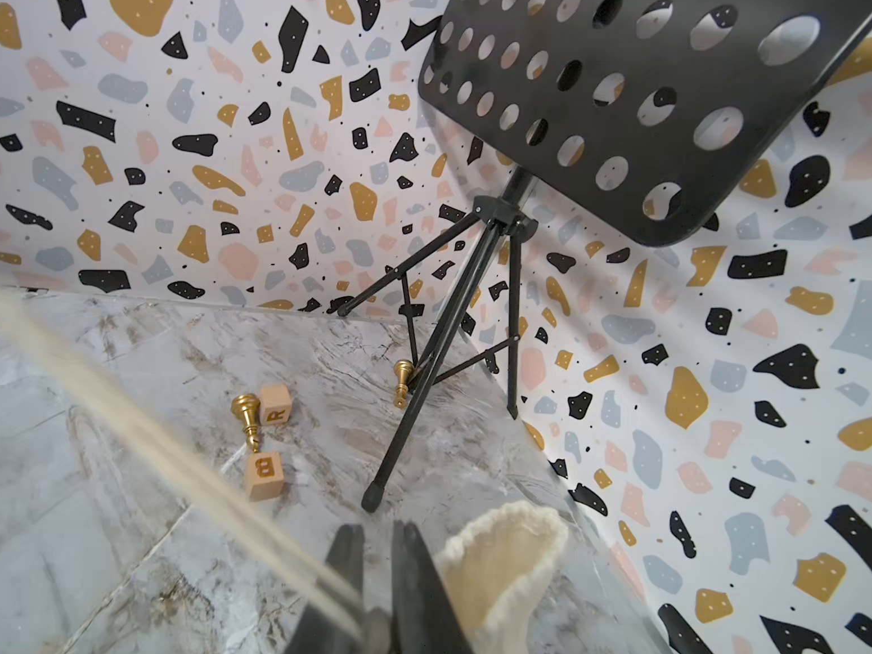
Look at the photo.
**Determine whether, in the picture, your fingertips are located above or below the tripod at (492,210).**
Below.

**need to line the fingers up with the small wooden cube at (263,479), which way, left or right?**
Left.

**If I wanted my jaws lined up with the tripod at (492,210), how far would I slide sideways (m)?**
Right: 0.115 m.

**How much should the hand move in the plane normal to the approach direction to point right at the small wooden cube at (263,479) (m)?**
Left: 0.108 m, then down: 0.179 m.

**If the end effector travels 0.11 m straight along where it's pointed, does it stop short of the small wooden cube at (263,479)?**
Yep.

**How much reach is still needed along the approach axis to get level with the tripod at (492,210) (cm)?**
Approximately 35.1 cm.

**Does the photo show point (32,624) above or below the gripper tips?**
Below.

